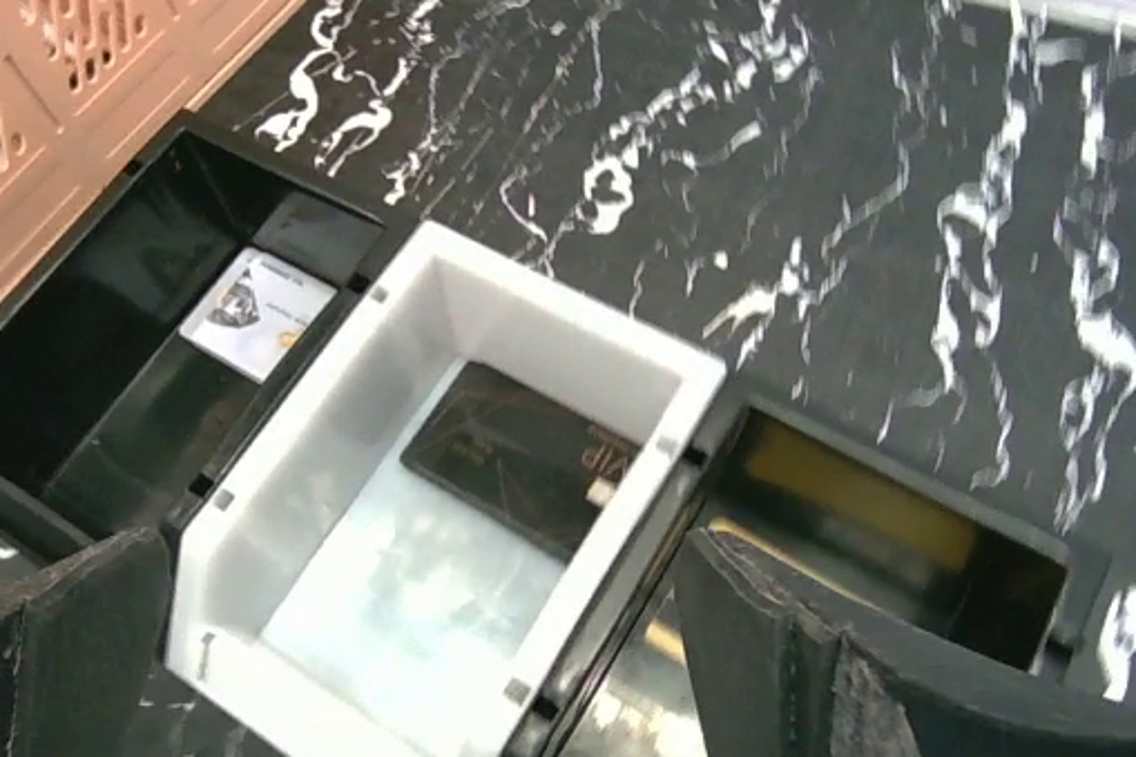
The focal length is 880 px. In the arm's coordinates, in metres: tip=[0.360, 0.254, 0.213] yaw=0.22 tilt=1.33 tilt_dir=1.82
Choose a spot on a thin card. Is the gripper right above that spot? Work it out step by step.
Thin card: pixel (255, 313)
Where the gripper would land: (500, 718)
Offset right in the picture: about -0.104 m
Offset up in the picture: about 0.177 m
Picture right, in the arm's axes = (cos(yaw), sin(yaw)) = (cos(0.22), sin(0.22)) = (0.976, 0.218)
Picture up, in the arm's axes = (-sin(yaw), cos(yaw)) = (-0.218, 0.976)
Move = offset right * picture right + offset up * picture up = -0.104 * (0.976, 0.218) + 0.177 * (-0.218, 0.976) = (-0.140, 0.150) m
New position = tip + move = (0.360, 0.254) + (-0.140, 0.150) = (0.220, 0.404) m
Length of the move = sqrt((-0.140)^2 + 0.150^2) = 0.205 m
Lined up (within 0.02 m)? 0.205 >= 0.02, so no
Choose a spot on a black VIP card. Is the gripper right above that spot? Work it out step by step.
Black VIP card: pixel (498, 443)
Where the gripper would land: (500, 718)
Offset right in the picture: about 0.004 m
Offset up in the picture: about 0.106 m
Picture right, in the arm's axes = (cos(yaw), sin(yaw)) = (cos(0.22), sin(0.22)) = (0.976, 0.218)
Picture up, in the arm's axes = (-sin(yaw), cos(yaw)) = (-0.218, 0.976)
Move = offset right * picture right + offset up * picture up = 0.004 * (0.976, 0.218) + 0.106 * (-0.218, 0.976) = (-0.019, 0.104) m
New position = tip + move = (0.360, 0.254) + (-0.019, 0.104) = (0.341, 0.358) m
Length of the move = sqrt((-0.019)^2 + 0.104^2) = 0.106 m
Lined up (within 0.02 m)? 0.106 >= 0.02, so no
